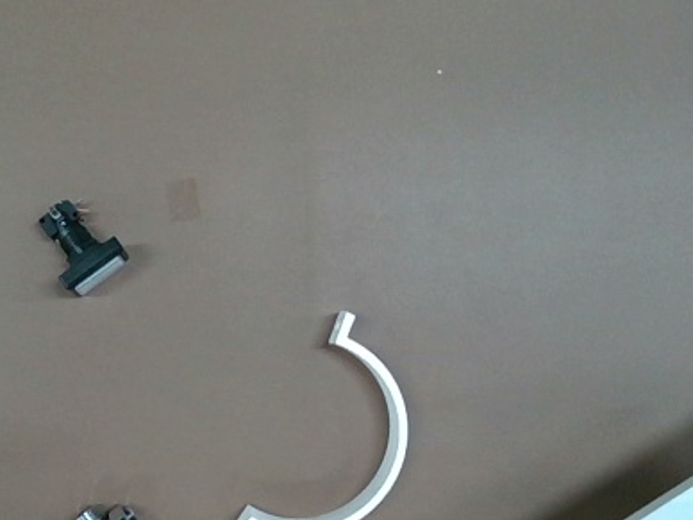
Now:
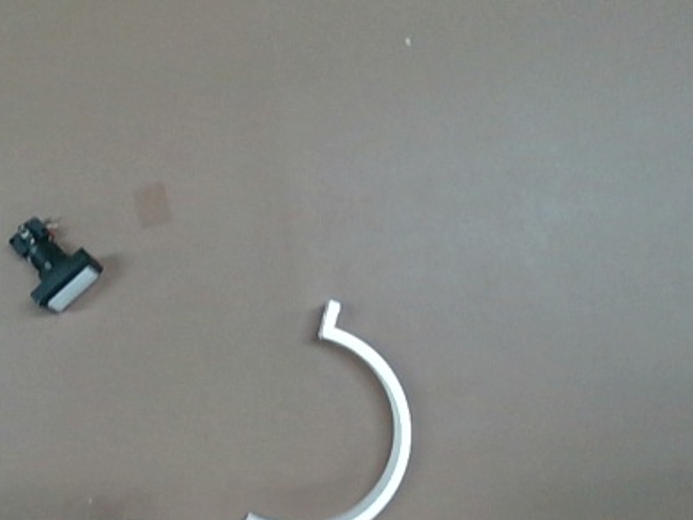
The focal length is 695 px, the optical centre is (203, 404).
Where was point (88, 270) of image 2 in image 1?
[118, 259]
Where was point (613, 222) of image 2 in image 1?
[603, 263]
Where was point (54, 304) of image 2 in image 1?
[80, 288]
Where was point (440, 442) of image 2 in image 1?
[430, 450]
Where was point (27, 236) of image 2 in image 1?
[58, 218]
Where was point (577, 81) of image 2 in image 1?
[587, 129]
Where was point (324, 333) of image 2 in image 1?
[334, 340]
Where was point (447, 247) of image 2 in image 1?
[455, 270]
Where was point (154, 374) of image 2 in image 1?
[170, 364]
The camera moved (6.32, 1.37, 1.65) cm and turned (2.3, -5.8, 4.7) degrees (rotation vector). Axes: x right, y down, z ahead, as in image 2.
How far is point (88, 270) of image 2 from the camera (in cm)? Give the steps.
Same point in image 1: (118, 259)
Lens distortion: small
Without the rotation = (118, 259) rotated by (-2.3, 5.8, -4.7) degrees = (179, 293)
Disparity in x = 179 − 88 = 91 px
Pixels from centre = 179 − 203 = -24 px
Depth = (focal length × move right − pixels from centre × move ahead) ÷ disparity = (695 × 6.32 − (-24) × 1.65) ÷ 91 = (4392.4 − (-39.6)) ÷ 91 = 4432 ÷ 91 = 48.7 cm
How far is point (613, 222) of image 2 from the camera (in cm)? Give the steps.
Same point in image 1: (603, 263)
Lens distortion: small
Without the rotation = (603, 263) rotated by (-2.3, 5.8, -4.7) degrees = (686, 246)
Disparity in x = 686 − 613 = 73 px
Pixels from centre = 686 − 203 = 483 px
Depth = (focal length × move right − pixels from centre × move ahead) ÷ disparity = (695 × 6.32 − 483 × 1.65) ÷ 73 = (4392.4 − 796.95) ÷ 73 = 3595.45 ÷ 73 = 49.3 cm
